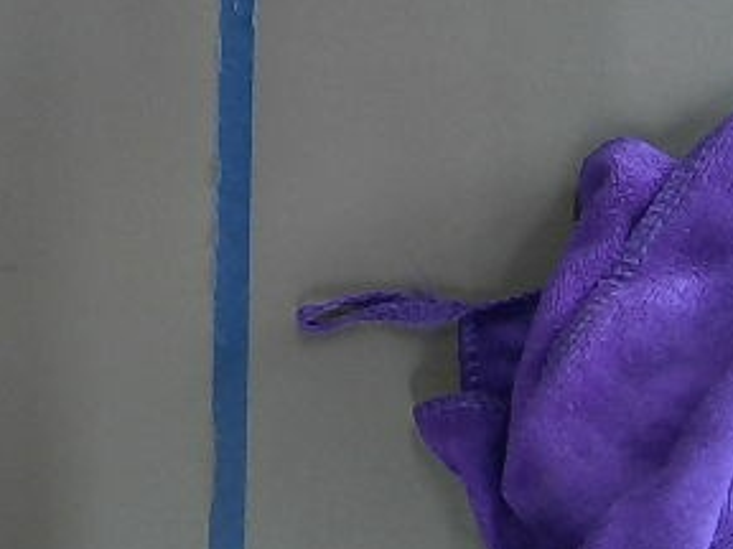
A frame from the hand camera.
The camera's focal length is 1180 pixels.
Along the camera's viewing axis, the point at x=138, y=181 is 32 centimetres out.
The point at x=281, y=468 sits 33 centimetres from the camera.
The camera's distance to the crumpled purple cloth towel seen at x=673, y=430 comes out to 29 centimetres.
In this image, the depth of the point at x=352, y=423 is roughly 34 centimetres.
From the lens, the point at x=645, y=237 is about 31 centimetres away.
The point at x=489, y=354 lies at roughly 33 centimetres from the camera.
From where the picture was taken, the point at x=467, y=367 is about 33 centimetres away.
